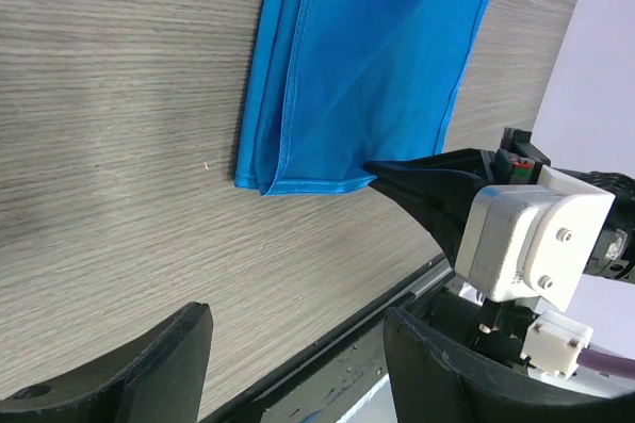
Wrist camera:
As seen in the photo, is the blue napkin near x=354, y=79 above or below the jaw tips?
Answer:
Above.
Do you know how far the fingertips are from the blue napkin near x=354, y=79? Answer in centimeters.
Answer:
Approximately 16.9 centimeters.
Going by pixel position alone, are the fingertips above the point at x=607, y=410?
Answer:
Yes.
